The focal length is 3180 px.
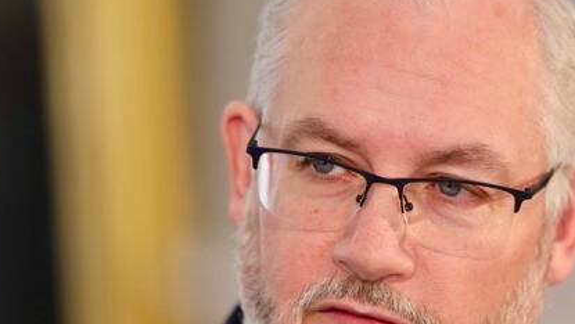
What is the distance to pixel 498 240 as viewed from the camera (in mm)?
4601

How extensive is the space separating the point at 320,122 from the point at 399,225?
0.68ft

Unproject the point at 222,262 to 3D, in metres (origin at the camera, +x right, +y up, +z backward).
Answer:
(-0.24, -0.37, -11.73)

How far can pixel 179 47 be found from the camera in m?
11.1

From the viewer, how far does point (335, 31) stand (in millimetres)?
4538

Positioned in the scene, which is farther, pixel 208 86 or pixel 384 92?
pixel 208 86

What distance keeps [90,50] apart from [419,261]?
6422mm

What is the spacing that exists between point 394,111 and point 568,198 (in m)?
0.70

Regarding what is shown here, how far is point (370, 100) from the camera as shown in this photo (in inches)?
172

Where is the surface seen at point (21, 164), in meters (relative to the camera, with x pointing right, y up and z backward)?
(-0.91, -0.01, -10.88)

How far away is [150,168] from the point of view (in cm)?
1114

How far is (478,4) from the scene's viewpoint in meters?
4.61

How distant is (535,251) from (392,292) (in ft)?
1.89

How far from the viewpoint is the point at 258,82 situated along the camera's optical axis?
4756 millimetres

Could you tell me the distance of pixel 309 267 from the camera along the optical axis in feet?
14.4

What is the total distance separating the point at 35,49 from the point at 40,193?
0.52 metres

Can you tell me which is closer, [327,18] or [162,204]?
[327,18]

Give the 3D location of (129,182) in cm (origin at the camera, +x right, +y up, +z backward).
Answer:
(-55, -7, -1112)

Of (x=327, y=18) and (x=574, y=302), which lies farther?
(x=574, y=302)

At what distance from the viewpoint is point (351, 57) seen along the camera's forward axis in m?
4.46

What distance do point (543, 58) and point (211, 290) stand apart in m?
6.97
